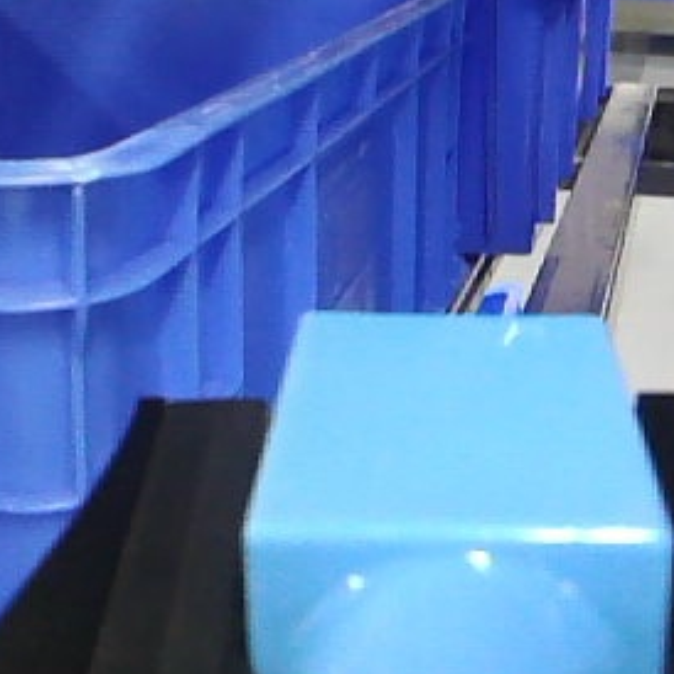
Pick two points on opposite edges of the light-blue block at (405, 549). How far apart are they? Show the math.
Actual size: about 3.1 cm
Edges: (247, 549), (672, 549)
Apparent size = 672 - 247 = 425 px
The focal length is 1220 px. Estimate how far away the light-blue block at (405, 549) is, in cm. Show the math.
Depth = focal length * actual size / apparent size = 1220 * 3.1 / 425 = 8.9 cm
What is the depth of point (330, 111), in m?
0.400
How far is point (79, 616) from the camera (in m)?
0.084
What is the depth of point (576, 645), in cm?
8.5
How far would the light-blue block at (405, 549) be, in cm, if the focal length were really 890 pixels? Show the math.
Depth = focal length * actual size / apparent size = 890 * 3.1 / 425 = 6.5 cm
